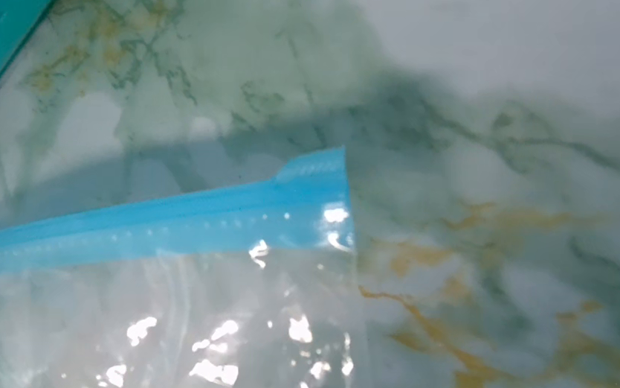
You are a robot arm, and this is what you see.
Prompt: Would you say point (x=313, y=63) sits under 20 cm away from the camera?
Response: yes

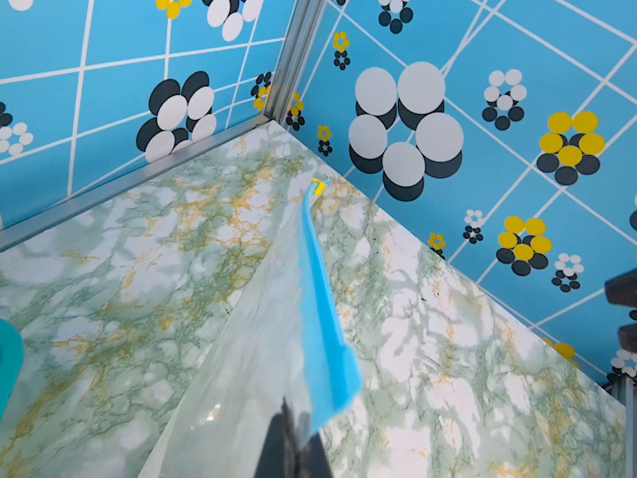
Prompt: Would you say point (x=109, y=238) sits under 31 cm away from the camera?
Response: no

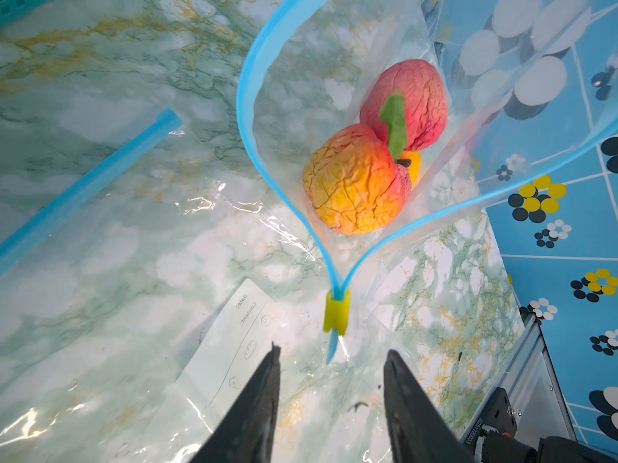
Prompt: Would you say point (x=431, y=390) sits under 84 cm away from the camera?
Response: yes

